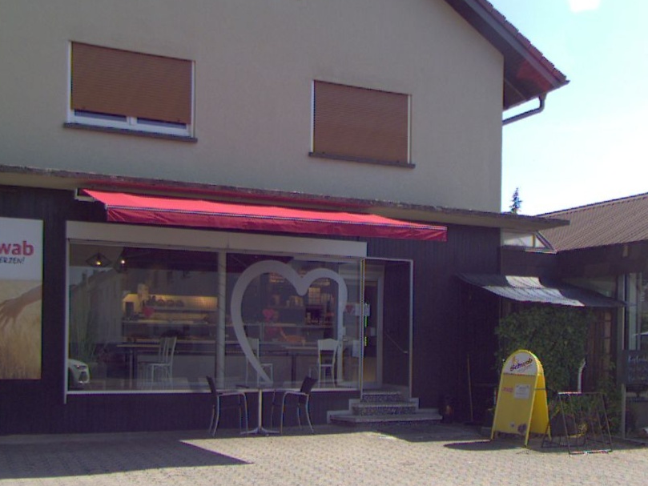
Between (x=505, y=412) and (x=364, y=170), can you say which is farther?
(x=364, y=170)

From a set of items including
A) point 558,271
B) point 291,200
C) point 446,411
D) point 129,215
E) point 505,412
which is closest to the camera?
point 129,215

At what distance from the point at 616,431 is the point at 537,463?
132 inches

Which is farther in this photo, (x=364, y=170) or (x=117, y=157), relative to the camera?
(x=364, y=170)

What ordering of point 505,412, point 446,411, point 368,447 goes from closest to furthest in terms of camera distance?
point 368,447
point 505,412
point 446,411

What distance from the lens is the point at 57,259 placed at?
11.7 metres

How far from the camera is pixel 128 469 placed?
8.85 m

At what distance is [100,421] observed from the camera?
38.4ft

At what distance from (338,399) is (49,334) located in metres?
4.90

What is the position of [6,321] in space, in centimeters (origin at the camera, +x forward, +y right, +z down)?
(1127, -463, 109)

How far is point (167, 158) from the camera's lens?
41.4 ft

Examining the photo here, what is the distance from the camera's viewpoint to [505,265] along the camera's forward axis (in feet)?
49.6

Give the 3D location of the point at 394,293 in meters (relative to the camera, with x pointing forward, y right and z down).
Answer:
(14.55, 1.29, 0.90)

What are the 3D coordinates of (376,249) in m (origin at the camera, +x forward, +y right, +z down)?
(13.96, 0.91, 0.12)

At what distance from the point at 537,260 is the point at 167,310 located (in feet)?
26.2

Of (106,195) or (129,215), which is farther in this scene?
(106,195)

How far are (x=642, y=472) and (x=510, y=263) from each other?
630 cm

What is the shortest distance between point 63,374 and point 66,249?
10.4 feet

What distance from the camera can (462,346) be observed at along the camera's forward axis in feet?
48.1

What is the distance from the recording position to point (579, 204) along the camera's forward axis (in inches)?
766

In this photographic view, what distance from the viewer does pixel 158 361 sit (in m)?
12.9

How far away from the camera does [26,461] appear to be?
9212 mm

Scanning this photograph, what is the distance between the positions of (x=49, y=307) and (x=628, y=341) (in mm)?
9947
